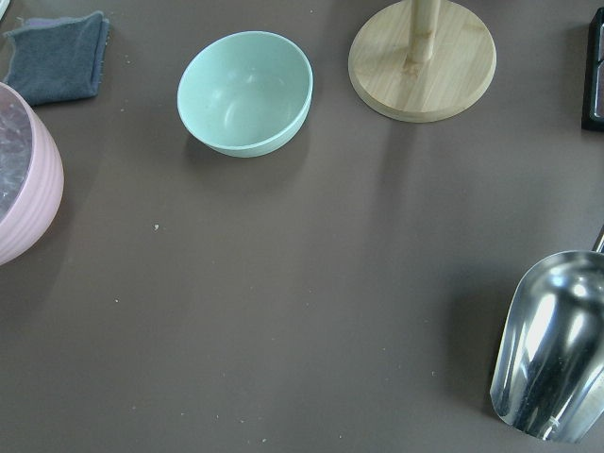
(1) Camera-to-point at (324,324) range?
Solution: 39.1 centimeters or so.
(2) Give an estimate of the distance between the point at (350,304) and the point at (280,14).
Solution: Somewhere around 34.9 centimeters.
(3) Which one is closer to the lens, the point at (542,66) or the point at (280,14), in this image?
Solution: The point at (542,66) is nearer the lens.
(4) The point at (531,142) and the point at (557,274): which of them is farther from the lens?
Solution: the point at (531,142)
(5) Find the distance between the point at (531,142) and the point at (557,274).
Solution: Straight line: 13.9 centimeters.
